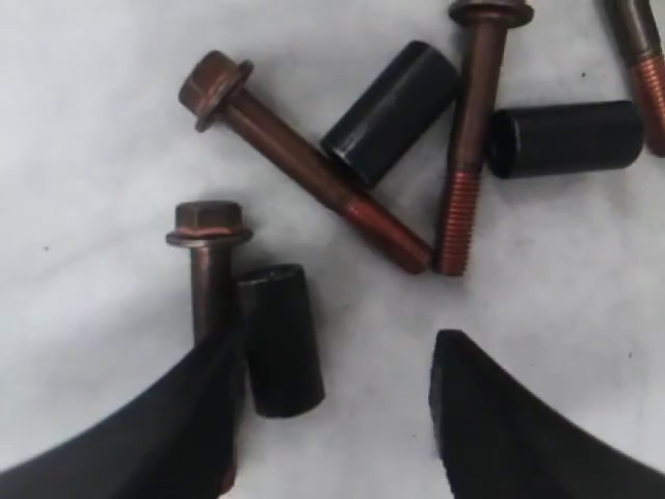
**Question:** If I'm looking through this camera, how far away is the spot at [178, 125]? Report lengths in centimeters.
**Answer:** 13.0

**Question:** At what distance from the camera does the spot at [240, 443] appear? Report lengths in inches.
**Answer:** 5.4

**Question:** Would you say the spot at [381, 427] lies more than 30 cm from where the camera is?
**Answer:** No

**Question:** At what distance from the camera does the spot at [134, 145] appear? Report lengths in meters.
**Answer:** 0.130

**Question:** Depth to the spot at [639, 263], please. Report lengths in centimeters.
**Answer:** 14.8

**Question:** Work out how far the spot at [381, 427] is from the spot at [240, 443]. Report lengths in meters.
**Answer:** 0.038

